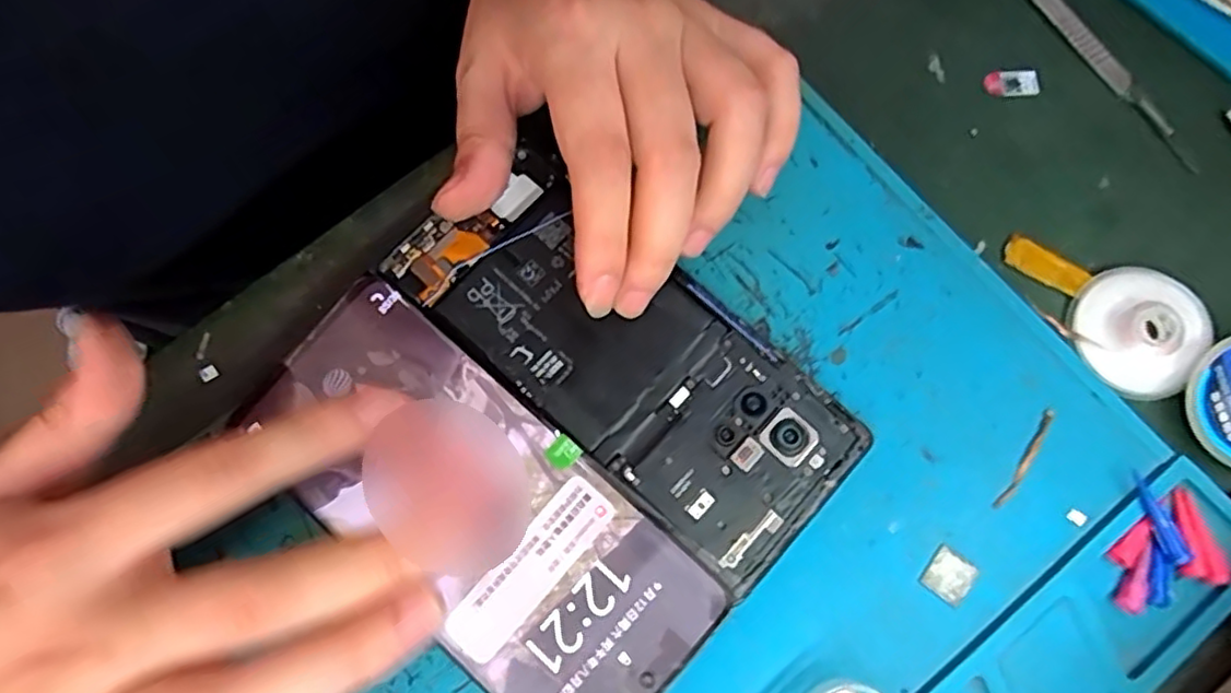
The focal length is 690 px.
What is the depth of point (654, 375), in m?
0.229
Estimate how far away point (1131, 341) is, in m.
0.226
